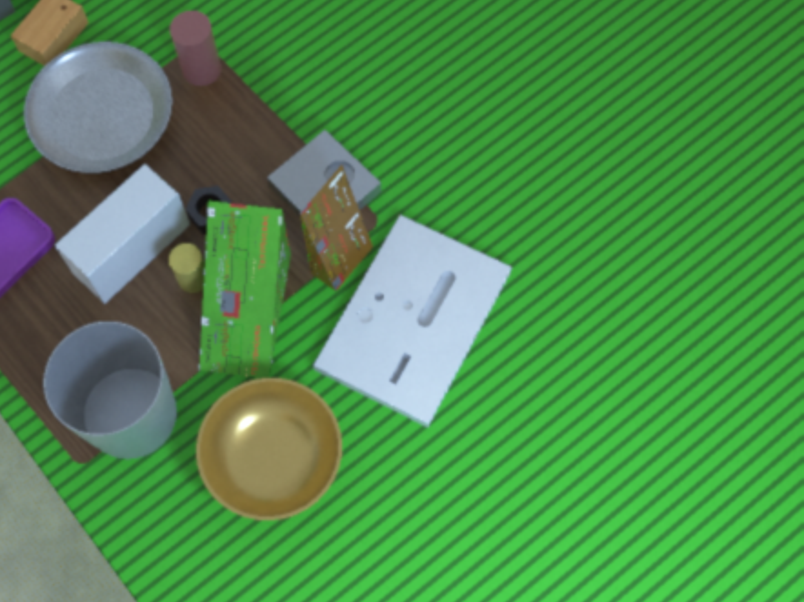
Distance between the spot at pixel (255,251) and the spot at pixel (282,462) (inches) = 7.4 inches
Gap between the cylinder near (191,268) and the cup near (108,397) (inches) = 3.2 inches
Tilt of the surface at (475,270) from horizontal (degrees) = 0°
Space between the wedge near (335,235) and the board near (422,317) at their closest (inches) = 0.4 inches
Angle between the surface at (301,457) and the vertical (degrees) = 88°
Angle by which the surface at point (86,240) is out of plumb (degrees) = 90°
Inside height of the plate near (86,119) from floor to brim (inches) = 0.6 inches
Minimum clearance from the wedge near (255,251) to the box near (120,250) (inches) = 1.6 inches
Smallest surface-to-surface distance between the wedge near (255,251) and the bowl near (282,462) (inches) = 1.0 inches
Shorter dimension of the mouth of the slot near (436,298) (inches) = 0.5 inches
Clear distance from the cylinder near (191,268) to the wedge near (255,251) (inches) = 0.3 inches
